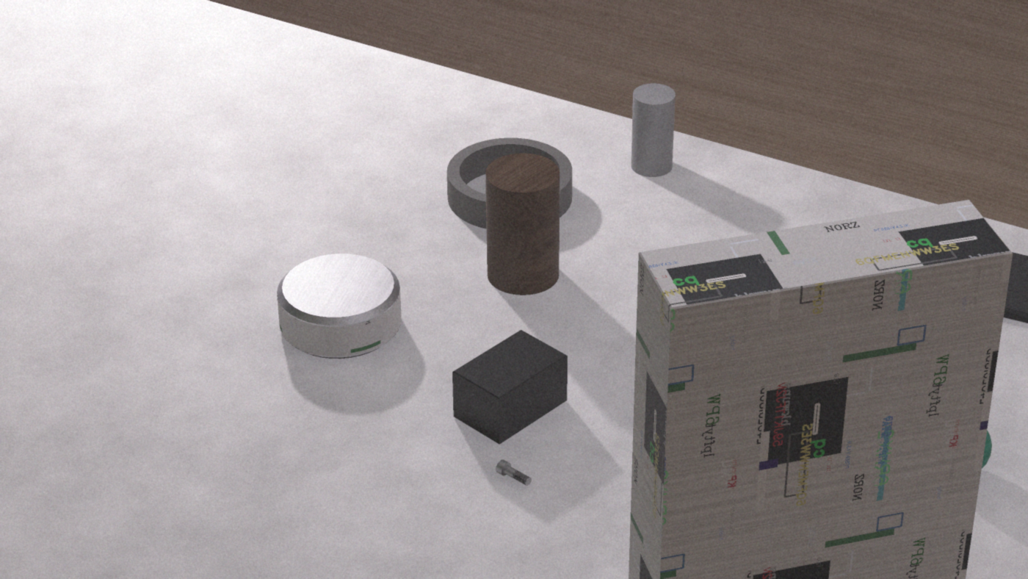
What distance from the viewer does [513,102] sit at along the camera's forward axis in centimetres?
183.2

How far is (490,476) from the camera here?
1.443m

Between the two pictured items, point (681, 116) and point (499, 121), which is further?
point (681, 116)

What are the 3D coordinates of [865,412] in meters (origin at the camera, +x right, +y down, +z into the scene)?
(0.184, 0.064, 1.182)

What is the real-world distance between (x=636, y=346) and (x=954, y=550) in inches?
9.00

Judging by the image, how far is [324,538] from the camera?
1395 millimetres

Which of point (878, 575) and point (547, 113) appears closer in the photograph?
point (878, 575)

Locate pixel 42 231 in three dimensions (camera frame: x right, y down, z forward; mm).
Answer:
(-351, -43, 1680)

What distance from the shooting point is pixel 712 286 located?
1.123 m

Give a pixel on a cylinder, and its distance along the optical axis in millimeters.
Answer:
[523,223], 1573 millimeters

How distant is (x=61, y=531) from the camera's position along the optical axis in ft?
4.598

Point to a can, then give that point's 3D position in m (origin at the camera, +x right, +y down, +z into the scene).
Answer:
[339, 306], at (-0.119, 0.011, 1.538)

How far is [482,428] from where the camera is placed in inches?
58.06

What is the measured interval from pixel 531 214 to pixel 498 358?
0.440 ft

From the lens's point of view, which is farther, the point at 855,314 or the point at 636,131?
the point at 636,131

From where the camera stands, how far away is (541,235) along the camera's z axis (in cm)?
158.3

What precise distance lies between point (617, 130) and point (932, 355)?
2.158 ft

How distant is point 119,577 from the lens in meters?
1.367

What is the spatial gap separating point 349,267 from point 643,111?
0.276m
